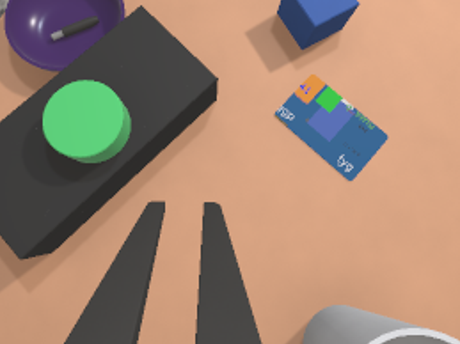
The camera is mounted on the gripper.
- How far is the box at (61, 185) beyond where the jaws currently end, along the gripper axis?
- 4.0 inches
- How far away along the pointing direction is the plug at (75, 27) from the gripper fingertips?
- 8.7 inches
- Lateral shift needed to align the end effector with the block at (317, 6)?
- 3.6 inches right
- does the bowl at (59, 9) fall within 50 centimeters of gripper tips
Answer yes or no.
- Yes
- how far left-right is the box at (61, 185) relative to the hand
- 3.7 inches left
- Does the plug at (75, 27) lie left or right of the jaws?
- Left
